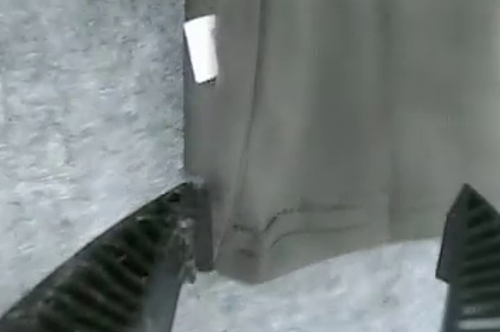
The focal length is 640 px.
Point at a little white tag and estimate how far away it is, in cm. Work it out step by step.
Position in the image: (202, 48)
Opposite edges: (199, 17), (202, 83)
Size in the image = sqrt((202 - 199)^2 + (83 - 17)^2) = 66 px
Physical size: about 1.8 cm
Depth = focal length * physical size / size in the image = 640 * 1.8 / 66 = 17.5 cm
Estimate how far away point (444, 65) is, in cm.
17.8
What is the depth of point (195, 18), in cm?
16.1
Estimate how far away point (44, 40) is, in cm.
15.3
